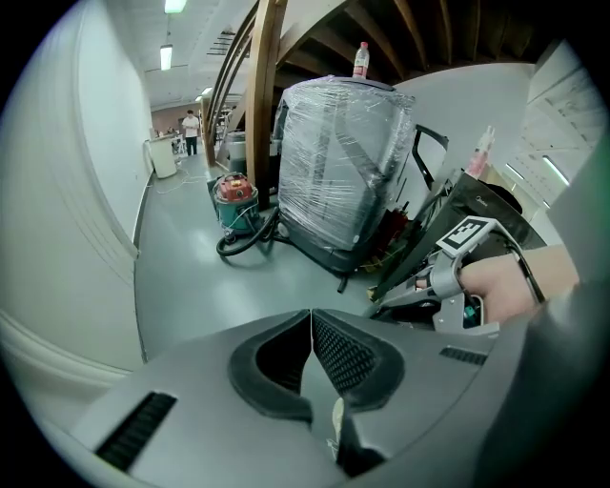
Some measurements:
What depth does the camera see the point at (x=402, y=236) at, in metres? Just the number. 1.033
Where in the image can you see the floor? (x=191, y=287)
